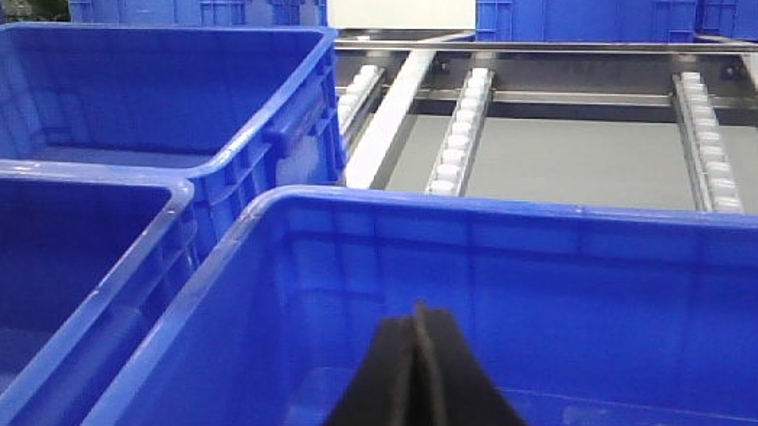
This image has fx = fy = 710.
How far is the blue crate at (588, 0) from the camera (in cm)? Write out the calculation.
Actual span ≈ 42.1 cm
Edges: (477, 0), (696, 0)
Span in pixels = 696 − 477 = 219 px
Depth = focal length × actual span / span in pixels = 710 × 42.1 / 219 = 136.5 cm
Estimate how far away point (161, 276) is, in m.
0.456
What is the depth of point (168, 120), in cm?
87.6
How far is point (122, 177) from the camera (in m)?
0.520
